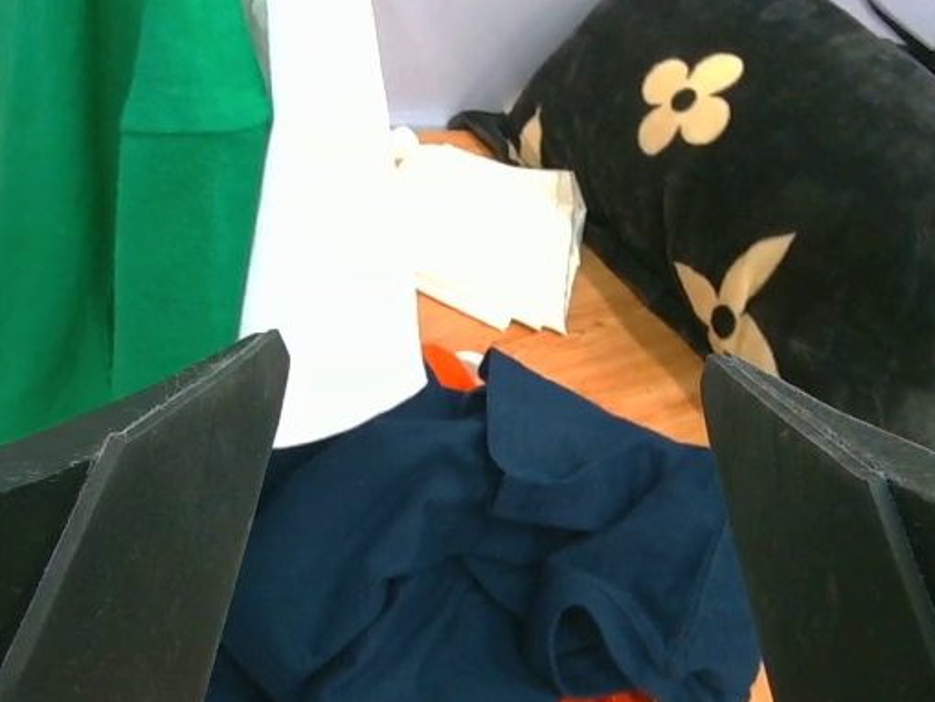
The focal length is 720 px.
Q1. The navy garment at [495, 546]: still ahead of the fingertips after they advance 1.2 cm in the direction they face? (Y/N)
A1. Y

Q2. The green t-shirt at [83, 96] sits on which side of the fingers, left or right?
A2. That's left.

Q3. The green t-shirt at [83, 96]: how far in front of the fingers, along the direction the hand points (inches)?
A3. About 3.4 in along the axis.

